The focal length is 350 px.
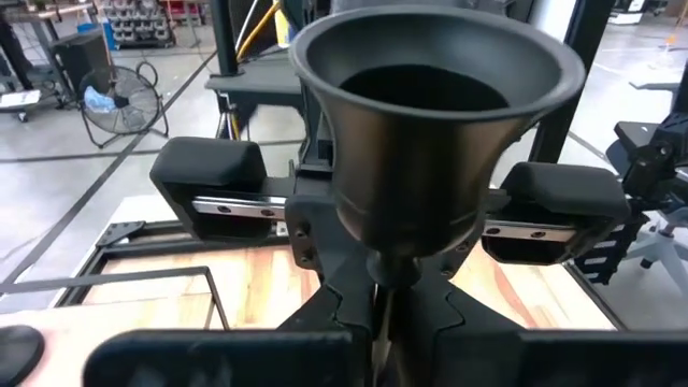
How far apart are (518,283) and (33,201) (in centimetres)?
271.6

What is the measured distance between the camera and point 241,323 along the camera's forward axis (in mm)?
460

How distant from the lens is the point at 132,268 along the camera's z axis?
0.534 metres

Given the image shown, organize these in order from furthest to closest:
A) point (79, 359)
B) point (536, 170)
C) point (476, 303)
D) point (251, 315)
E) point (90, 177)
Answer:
point (90, 177), point (251, 315), point (79, 359), point (536, 170), point (476, 303)

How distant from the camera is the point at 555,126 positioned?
56.6 centimetres

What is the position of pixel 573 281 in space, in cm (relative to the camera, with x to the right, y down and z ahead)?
(37.2, 14.0, 56.6)

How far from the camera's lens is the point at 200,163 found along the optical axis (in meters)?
0.134

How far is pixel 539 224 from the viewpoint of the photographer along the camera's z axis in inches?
5.86

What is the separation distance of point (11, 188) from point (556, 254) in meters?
3.098

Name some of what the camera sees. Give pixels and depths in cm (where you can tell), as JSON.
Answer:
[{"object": "black metal candlestick holder", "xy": [430, 141]}, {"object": "round metal floor fan", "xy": [111, 102], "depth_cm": 286.0}]

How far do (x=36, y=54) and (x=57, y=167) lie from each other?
1884 millimetres

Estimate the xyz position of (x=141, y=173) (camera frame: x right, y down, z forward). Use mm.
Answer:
(-1454, -159, 2443)

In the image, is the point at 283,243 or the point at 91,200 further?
the point at 91,200

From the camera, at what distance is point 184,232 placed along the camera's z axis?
23.85 inches

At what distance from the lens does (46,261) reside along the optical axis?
66.75 inches

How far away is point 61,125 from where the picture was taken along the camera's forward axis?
3.124 m

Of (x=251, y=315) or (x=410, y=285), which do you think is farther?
(x=251, y=315)

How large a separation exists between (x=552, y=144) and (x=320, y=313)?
0.637 m
